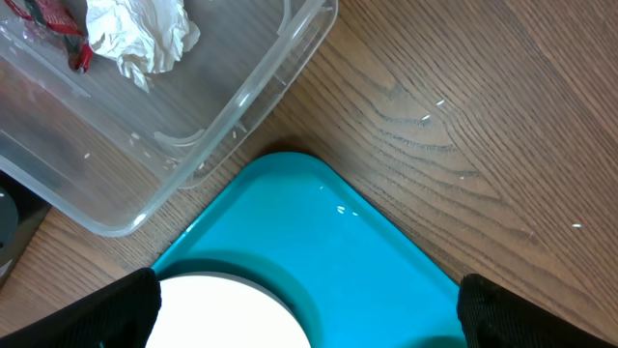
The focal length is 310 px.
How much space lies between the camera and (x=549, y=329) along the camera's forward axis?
62 millimetres

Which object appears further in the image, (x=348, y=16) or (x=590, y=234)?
(x=590, y=234)

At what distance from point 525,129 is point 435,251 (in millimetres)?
124

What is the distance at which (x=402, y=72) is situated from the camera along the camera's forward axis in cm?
23.7

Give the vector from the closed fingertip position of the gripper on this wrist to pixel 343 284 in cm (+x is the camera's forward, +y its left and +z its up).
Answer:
(18.7, -3.0, -6.5)

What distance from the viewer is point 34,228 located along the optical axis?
26.5 cm

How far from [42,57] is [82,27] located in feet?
0.152

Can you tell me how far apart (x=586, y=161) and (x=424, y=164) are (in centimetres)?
13.2

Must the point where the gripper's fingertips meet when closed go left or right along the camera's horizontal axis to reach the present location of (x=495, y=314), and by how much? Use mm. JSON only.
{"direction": "right", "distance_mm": 47}

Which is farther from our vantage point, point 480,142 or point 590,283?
point 590,283

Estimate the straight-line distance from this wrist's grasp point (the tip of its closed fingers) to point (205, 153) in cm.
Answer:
8.9

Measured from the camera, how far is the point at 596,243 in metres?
0.271

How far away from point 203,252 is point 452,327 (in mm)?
240

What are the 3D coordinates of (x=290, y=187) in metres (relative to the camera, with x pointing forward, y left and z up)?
(0.258, 0.017, -0.010)

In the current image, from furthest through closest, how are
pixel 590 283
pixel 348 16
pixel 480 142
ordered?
pixel 590 283, pixel 480 142, pixel 348 16

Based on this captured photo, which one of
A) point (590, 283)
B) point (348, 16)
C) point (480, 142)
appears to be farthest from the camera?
point (590, 283)

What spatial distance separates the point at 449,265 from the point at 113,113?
310 millimetres

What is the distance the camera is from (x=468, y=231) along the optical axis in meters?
0.270

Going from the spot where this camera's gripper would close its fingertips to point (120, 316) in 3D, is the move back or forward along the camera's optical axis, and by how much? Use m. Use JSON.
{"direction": "back", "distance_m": 0.019}

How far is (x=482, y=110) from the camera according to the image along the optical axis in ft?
0.798

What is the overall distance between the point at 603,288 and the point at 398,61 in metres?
0.279

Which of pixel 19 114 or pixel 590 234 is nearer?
pixel 19 114

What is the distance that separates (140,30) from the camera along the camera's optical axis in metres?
0.189

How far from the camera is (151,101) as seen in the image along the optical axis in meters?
0.244

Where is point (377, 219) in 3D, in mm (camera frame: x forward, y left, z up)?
(263, -55, -38)

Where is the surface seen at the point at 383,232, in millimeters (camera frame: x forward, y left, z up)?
(267, -62, -49)

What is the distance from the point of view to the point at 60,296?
29.3 cm
